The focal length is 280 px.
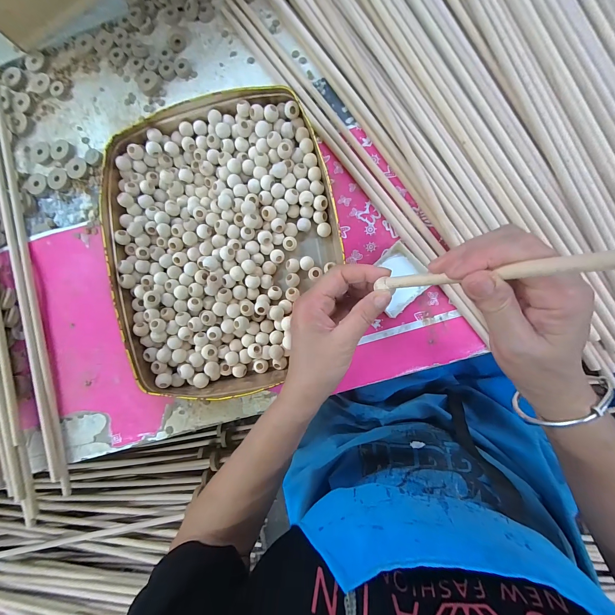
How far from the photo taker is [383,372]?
367mm

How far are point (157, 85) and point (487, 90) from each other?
0.47m

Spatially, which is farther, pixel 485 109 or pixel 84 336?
pixel 84 336

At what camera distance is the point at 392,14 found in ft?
1.24

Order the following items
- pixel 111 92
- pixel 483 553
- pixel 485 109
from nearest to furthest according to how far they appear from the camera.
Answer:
pixel 483 553, pixel 485 109, pixel 111 92

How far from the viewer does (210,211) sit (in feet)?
1.25

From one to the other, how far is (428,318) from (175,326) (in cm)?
33.7

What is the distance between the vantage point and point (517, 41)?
0.34 m

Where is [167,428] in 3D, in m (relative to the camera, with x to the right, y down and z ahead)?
(-0.202, 0.174, 0.398)

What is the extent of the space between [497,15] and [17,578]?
4.189 feet

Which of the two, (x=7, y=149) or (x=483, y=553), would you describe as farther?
(x=7, y=149)

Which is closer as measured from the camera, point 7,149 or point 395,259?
point 395,259

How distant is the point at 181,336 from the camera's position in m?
0.37

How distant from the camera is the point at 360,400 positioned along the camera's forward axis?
1.365ft

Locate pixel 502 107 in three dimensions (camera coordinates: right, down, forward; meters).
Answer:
(0.240, -0.246, 0.341)

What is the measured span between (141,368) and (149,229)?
188 mm

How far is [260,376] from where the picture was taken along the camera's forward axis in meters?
0.37

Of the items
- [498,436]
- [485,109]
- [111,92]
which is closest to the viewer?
[485,109]

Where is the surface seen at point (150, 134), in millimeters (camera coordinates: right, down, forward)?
(-212, -233, 374)

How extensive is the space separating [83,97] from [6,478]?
1.925 feet

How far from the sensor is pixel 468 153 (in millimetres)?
347

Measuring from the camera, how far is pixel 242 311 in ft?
1.18

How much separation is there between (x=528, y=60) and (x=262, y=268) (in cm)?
41.6
